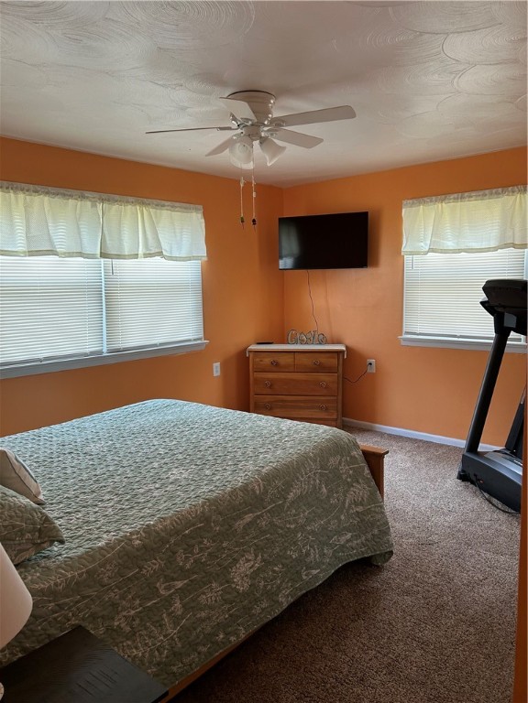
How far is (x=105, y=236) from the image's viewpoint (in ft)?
12.8

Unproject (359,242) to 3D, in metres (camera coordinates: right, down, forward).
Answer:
(0.87, -1.00, 4.74)

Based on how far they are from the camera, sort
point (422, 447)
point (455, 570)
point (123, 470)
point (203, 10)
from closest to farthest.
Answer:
1. point (203, 10)
2. point (123, 470)
3. point (455, 570)
4. point (422, 447)

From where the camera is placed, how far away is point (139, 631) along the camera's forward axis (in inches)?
63.6

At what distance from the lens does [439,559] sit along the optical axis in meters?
2.73

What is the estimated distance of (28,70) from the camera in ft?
7.65

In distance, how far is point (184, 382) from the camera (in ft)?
15.1

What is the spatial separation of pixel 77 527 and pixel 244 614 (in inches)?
27.8

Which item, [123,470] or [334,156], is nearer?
[123,470]

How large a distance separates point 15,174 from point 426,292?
331 centimetres

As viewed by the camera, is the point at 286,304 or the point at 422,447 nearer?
the point at 422,447

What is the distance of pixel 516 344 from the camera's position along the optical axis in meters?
3.99

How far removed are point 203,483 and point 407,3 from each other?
6.24 ft

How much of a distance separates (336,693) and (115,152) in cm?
360

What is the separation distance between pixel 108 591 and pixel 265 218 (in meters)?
4.23

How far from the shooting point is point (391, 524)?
3.13 m

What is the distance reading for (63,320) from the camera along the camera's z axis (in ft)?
12.2

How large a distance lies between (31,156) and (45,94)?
2.98ft

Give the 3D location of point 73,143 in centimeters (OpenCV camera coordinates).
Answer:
(-130, -142, 355)

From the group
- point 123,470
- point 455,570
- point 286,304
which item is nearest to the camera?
point 123,470

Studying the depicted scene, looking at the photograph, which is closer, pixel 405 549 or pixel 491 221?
pixel 405 549

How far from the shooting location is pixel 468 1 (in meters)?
1.80

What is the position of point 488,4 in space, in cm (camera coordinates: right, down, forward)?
(78, -121, 182)
